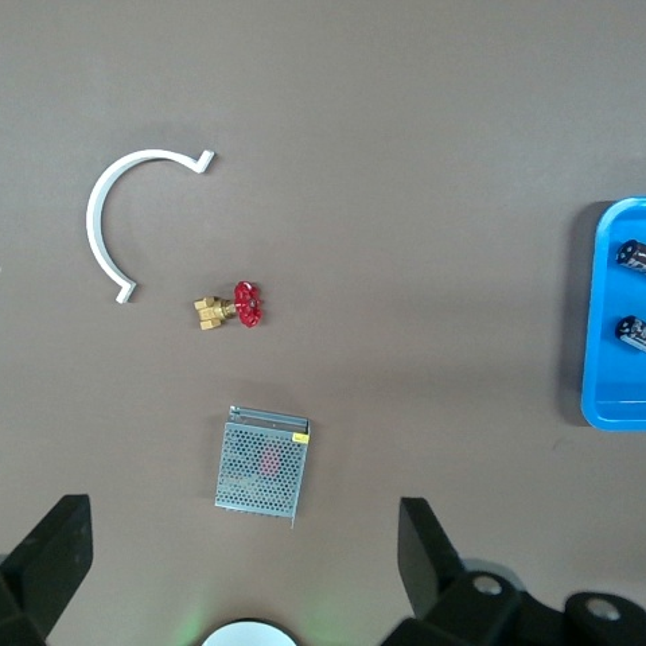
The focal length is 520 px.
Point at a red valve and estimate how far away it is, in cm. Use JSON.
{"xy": [248, 303], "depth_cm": 57.2}
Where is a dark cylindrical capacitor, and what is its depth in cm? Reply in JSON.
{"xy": [637, 333], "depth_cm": 57.7}
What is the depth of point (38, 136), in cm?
58.7
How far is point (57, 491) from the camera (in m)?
0.67
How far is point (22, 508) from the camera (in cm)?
67.9
